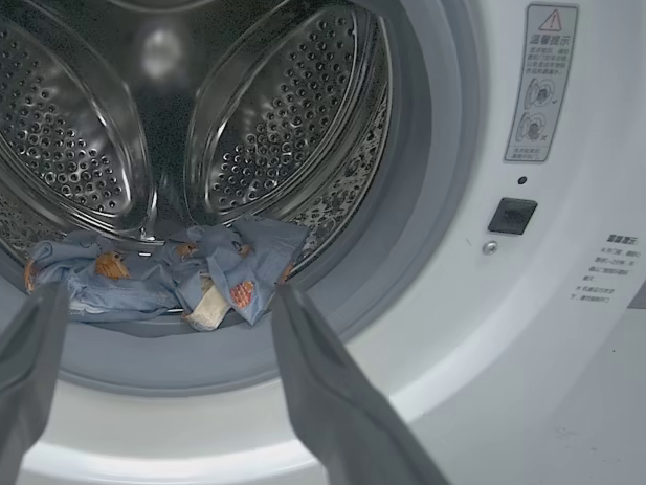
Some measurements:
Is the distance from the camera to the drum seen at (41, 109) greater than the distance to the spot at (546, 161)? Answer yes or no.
yes
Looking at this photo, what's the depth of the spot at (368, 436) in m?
roughly 0.073 m
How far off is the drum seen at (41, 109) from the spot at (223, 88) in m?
roughly 0.217 m
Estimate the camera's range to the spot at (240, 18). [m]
roughly 0.531 m
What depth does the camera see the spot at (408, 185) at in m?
roughly 0.317 m
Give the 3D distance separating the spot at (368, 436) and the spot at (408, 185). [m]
roughly 0.254 m
